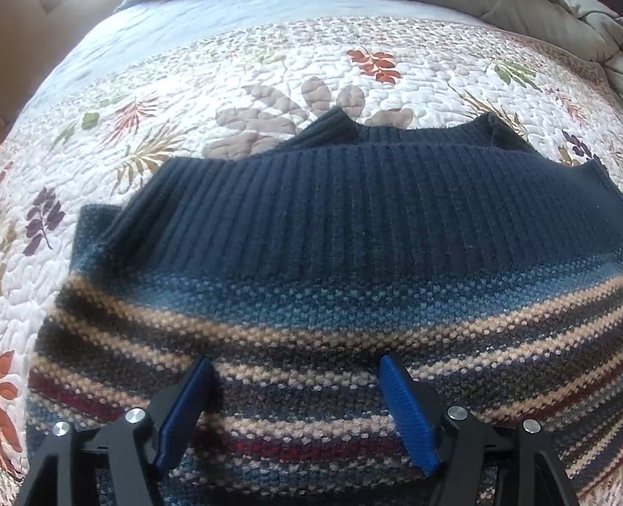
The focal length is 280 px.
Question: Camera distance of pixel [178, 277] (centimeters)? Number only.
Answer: 12.1

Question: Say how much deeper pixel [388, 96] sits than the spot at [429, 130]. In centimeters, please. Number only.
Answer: 4.0

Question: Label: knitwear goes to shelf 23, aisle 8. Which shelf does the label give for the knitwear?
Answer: The label says the knitwear goes to shelf 23.

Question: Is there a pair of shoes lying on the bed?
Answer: No, there isn't.

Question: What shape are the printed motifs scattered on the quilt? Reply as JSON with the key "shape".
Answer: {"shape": "leaf"}

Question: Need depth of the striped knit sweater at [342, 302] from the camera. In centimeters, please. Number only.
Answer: 11.1

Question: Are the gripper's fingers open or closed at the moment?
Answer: The gripper is open, with a wide gap between its two fingers.

